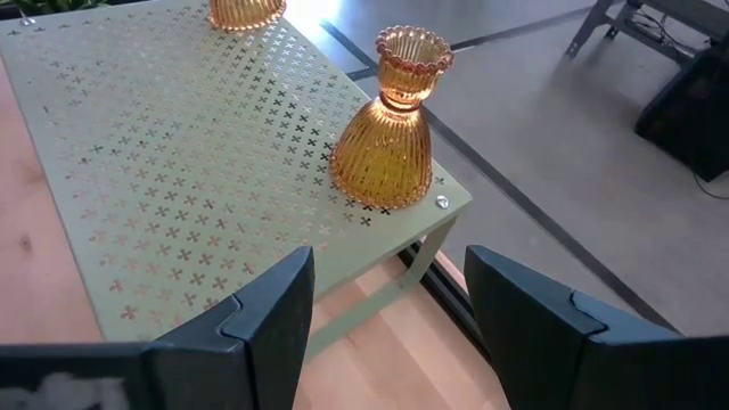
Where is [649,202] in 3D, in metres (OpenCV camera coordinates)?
(1.387, -0.001, 1.780)

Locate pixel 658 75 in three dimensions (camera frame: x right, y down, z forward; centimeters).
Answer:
(202.2, -86.6, 251.4)

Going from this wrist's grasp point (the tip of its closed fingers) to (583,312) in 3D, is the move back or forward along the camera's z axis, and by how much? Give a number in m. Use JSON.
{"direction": "back", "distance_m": 0.042}

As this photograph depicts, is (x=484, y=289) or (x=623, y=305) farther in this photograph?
(x=623, y=305)

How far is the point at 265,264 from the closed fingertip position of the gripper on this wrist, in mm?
110

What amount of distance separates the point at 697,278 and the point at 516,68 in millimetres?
1460

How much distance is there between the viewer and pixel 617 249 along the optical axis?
156.8 centimetres

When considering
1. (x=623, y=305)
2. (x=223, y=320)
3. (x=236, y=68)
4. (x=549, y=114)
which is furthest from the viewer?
(x=549, y=114)

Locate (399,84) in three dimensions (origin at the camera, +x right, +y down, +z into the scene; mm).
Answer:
(18, -60, 190)

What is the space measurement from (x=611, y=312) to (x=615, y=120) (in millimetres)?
2571

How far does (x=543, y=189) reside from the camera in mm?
1715

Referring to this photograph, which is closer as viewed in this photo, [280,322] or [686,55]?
[280,322]

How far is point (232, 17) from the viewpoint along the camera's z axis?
314mm

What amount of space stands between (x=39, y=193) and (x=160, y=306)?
0.282 m

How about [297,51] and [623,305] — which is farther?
[623,305]

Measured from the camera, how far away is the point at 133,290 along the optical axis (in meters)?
0.178

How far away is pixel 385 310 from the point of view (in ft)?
1.108

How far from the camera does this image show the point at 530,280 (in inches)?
3.17

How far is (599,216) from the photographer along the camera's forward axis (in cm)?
166.7

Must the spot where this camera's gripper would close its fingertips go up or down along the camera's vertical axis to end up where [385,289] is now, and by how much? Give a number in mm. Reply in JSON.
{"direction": "down", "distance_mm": 64}

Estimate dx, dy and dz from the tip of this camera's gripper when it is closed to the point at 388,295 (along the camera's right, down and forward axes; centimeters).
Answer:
(1.3, 6.8, 23.8)

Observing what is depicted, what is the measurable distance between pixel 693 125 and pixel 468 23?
4.802 feet

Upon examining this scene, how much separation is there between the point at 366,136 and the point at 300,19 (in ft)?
7.623

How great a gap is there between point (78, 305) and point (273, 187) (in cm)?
20.8

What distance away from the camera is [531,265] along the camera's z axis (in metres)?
1.447

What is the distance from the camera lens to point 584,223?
1628 millimetres

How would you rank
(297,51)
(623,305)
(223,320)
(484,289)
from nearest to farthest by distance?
(223,320) → (484,289) → (297,51) → (623,305)
